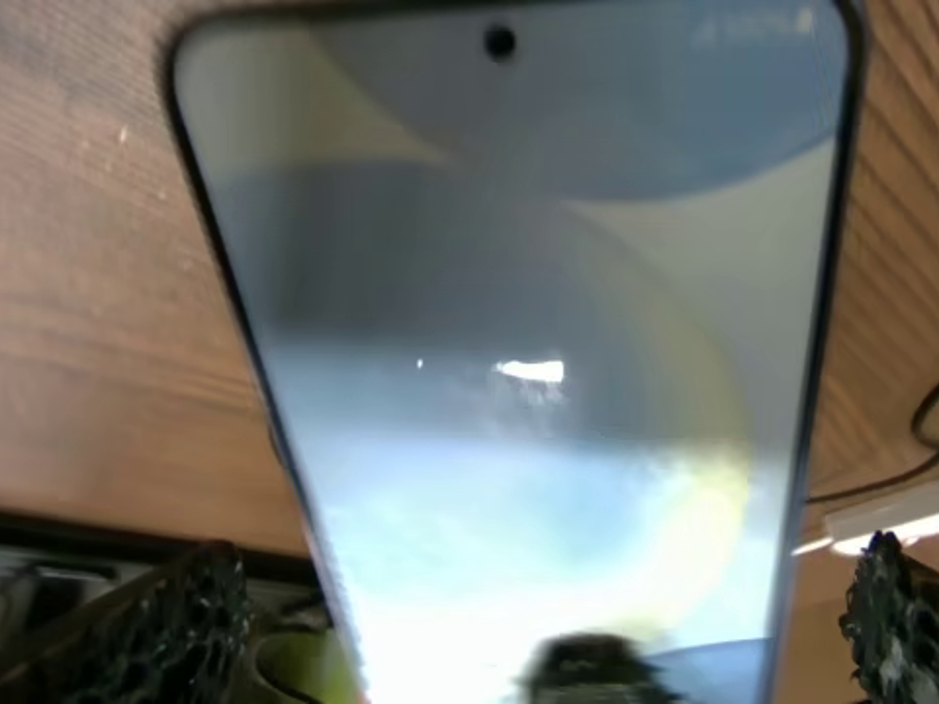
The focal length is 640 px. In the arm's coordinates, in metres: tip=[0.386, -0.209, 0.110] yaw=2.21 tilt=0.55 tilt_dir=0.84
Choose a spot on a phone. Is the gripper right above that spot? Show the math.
Phone: pixel (523, 184)
Going straight down, the gripper lands at: (551, 550)
Gap right in the picture ≈ 0.001 m
Gap up in the picture ≈ 0.049 m
Picture right, in the arm's axes = (cos(yaw), sin(yaw)) = (cos(2.21), sin(2.21)) = (-0.597, 0.803)
Picture up, in the arm's axes = (-sin(yaw), cos(yaw)) = (-0.803, -0.597)
Move = gap right × picture right + gap up × picture up = 0.001 × (-0.597, 0.803) + 0.049 × (-0.803, -0.597) = (-0.040, -0.028) m
Goal = tip + move = (0.386, -0.209) + (-0.040, -0.028) = (0.346, -0.237) m
Length of the move = √((-0.040)² + (-0.028)²) = 0.049 m
Lined up (within 0.02 m)? 0.049 ≥ 0.02, so no
